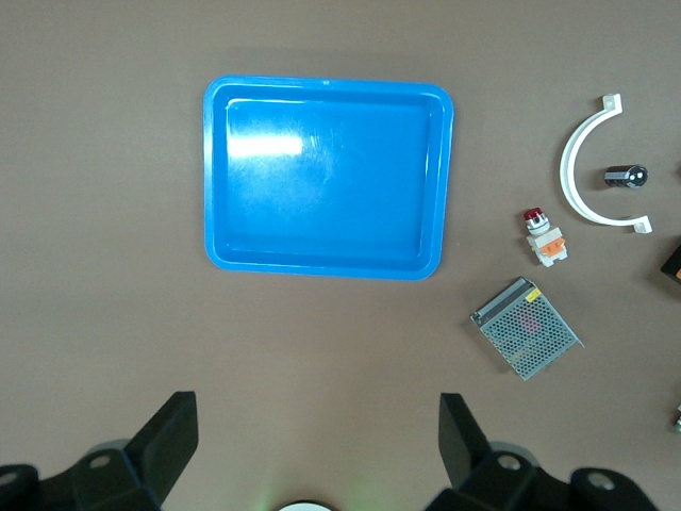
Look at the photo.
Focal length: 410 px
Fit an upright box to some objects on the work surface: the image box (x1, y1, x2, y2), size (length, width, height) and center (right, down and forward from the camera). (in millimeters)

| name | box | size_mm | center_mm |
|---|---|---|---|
| black cylindrical capacitor | [604, 165, 648, 187] | [35, 25, 48] | [388, -109, 560] |
| white curved handle | [560, 94, 652, 233] | [197, 103, 24] | [357, -110, 572] |
| blue plastic tray | [203, 76, 453, 280] | [332, 263, 30] | [-22, -104, 580] |
| metal power supply | [470, 277, 582, 380] | [124, 99, 39] | [270, 106, 607] |

